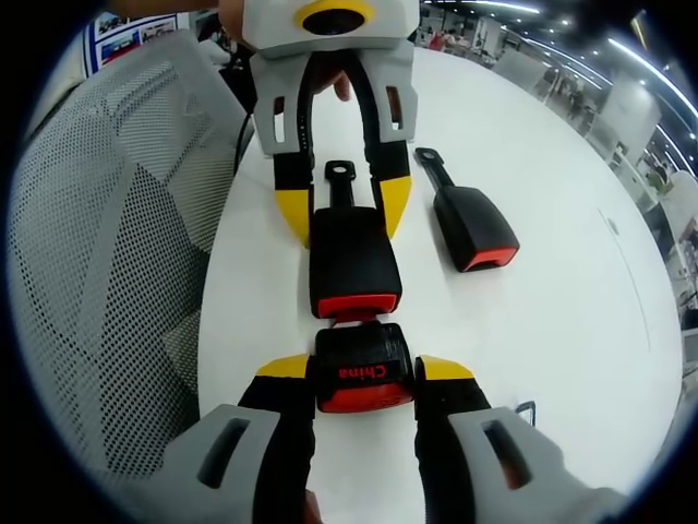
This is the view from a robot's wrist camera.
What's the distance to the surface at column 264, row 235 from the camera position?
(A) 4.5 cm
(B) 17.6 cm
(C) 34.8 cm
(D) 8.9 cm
B
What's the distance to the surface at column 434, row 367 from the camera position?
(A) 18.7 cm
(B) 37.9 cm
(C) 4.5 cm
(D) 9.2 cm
D
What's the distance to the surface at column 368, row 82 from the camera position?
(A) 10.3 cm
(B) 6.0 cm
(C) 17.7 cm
A
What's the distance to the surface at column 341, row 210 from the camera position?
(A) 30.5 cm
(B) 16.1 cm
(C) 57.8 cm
B
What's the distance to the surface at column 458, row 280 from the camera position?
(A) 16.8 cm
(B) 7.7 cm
A
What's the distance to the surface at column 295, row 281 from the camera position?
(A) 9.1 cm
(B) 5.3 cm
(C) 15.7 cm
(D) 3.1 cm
C
